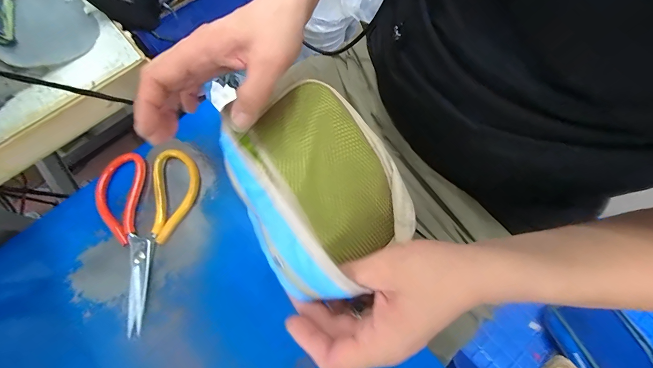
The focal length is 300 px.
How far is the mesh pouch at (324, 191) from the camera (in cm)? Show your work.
Edge pixels: (229, 86), (328, 300)
Actual span ≈ 21.5 cm
Span in the image = √((328 − 229)² + (300 − 86)²) = 236 px
Depth = focal length × actual span ÷ span in the image = 300 × 21.5 ÷ 236 = 27.3 cm
